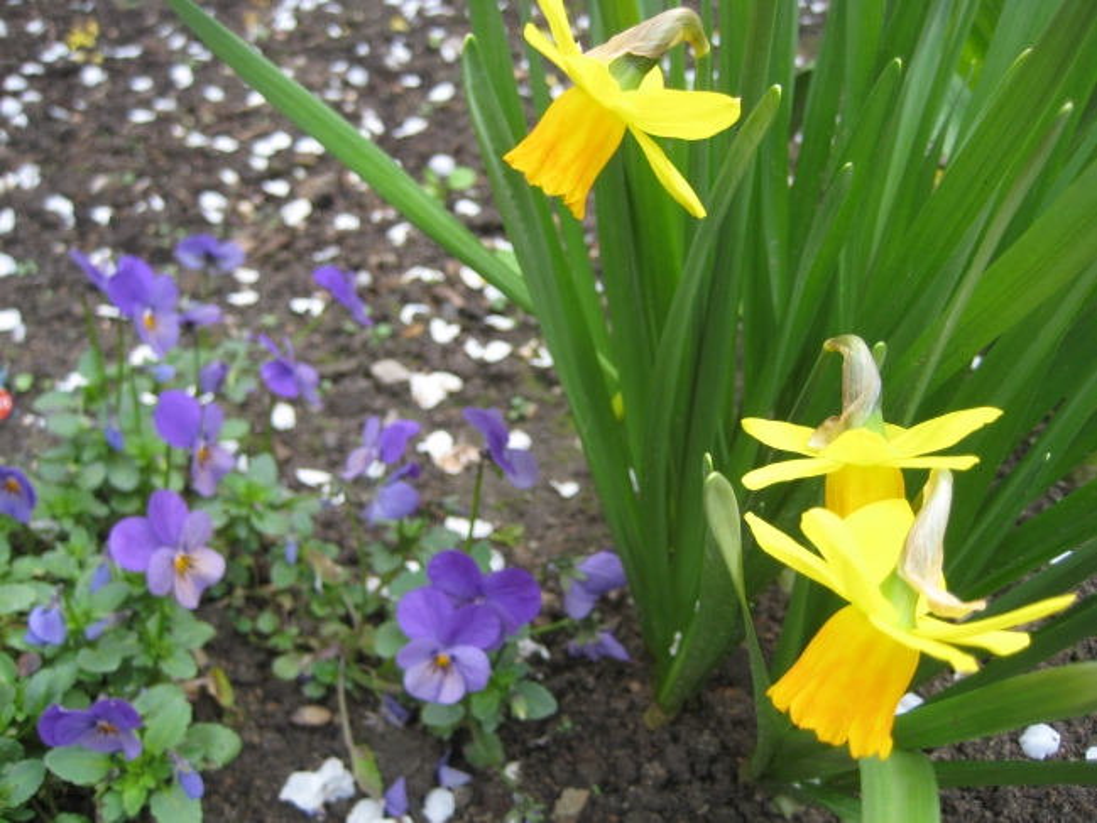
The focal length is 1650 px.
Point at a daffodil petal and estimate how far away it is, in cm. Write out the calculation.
Pixel: (993, 621)
Edge pixels: (920, 632), (1074, 600)
Apparent size = sqrt((1074 - 920)^2 + (632 - 600)^2) = 157 px
Real size ≈ 2.4 cm
Distance from the camera = focal length * real size / apparent size = 1650 * 2.4 / 157 = 25.2 cm
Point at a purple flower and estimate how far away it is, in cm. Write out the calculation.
Pixel: (169, 548)
Edge pixels: (125, 517), (213, 583)
Apparent size = sqrt((213 - 125)^2 + (583 - 517)^2) = 110 px
Real size ≈ 2.8 cm
Distance from the camera = focal length * real size / apparent size = 1650 * 2.8 / 110 = 42.0 cm
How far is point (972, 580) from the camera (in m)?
0.38
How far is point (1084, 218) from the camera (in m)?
0.29
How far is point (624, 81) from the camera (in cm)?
30.2
